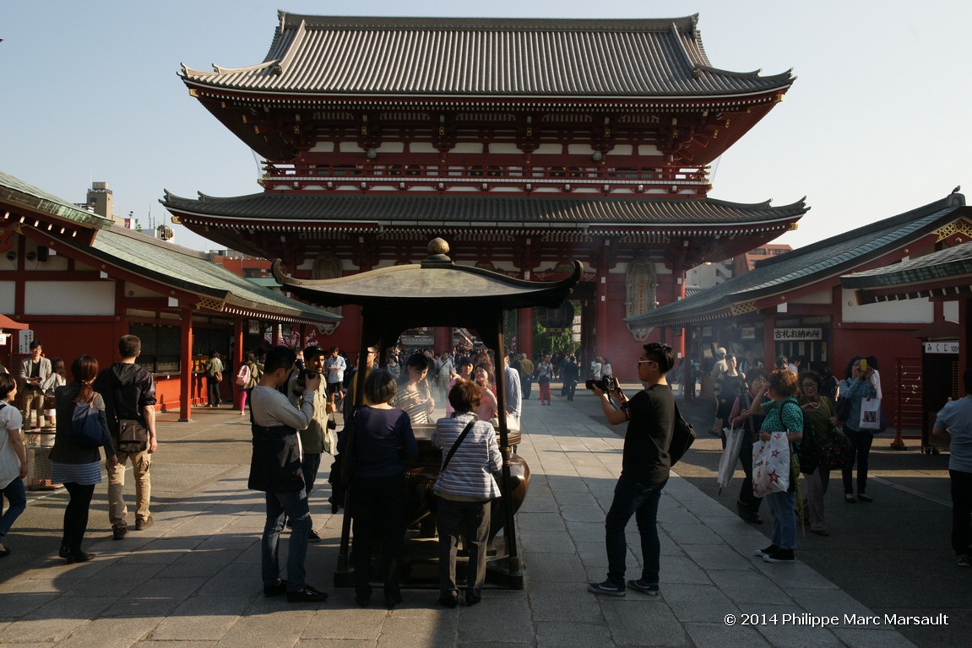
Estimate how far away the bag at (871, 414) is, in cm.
880.0
